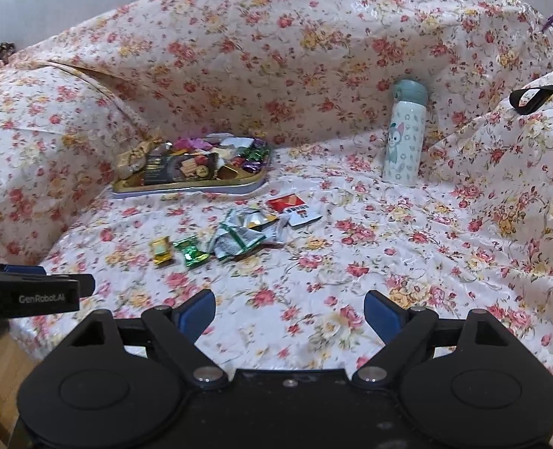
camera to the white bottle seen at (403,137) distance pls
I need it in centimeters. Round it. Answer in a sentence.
The distance between the lens and the white bottle seen at (403,137) is 43 centimeters.

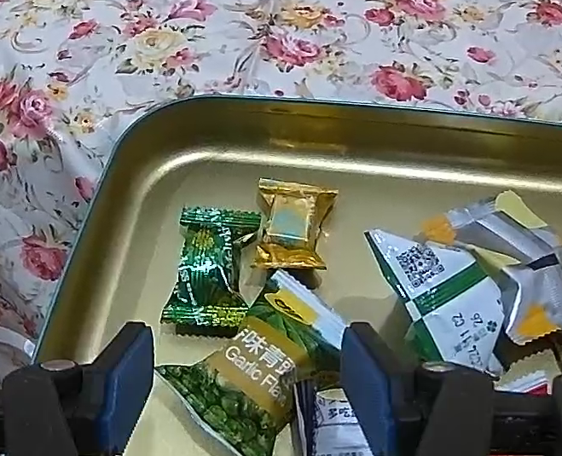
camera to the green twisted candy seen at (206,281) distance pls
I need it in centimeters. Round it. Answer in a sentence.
The distance between the lens and the green twisted candy seen at (206,281) is 24 centimeters.

